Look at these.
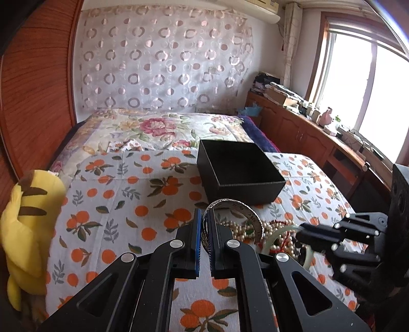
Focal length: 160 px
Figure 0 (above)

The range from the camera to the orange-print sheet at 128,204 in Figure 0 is 226 millimeters.
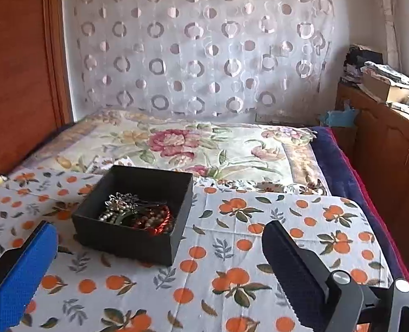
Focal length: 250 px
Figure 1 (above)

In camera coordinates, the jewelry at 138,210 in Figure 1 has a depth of 338 millimeters.
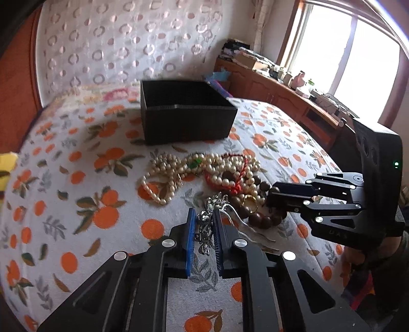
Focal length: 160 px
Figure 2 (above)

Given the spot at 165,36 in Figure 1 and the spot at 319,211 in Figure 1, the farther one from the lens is the spot at 165,36 in Figure 1.
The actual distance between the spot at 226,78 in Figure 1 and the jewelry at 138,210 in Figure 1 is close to 1921 millimeters.
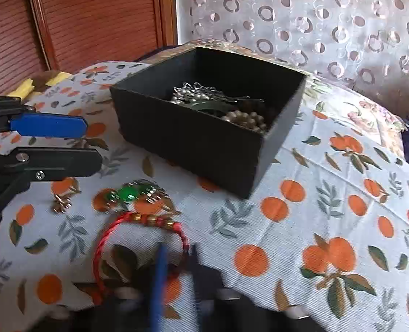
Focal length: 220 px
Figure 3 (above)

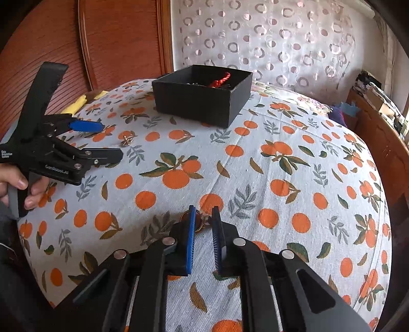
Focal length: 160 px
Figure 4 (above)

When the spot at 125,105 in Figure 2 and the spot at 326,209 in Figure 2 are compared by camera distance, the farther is the spot at 125,105 in Figure 2.
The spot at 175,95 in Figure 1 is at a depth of 2155 millimeters.
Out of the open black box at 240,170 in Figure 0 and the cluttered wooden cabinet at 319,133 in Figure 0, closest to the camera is the open black box.
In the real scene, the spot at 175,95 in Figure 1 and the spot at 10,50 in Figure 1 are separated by 1482 millimeters, point to point.
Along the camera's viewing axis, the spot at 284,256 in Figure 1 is 93 millimeters out.
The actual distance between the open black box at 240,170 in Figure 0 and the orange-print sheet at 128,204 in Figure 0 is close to 238 millimeters.
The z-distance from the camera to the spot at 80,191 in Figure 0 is 219 millimeters.
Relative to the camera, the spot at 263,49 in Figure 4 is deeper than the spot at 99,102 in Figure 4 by 1065 millimeters.
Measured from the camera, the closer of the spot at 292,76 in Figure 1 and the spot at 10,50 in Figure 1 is the spot at 10,50 in Figure 1.
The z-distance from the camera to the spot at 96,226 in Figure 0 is 182 millimeters.
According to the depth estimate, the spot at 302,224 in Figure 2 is 168 millimeters from the camera.
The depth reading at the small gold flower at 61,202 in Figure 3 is 146 millimeters.
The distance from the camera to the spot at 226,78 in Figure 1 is 2060 millimeters.
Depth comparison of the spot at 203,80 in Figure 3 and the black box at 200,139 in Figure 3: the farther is the spot at 203,80 in Figure 3.
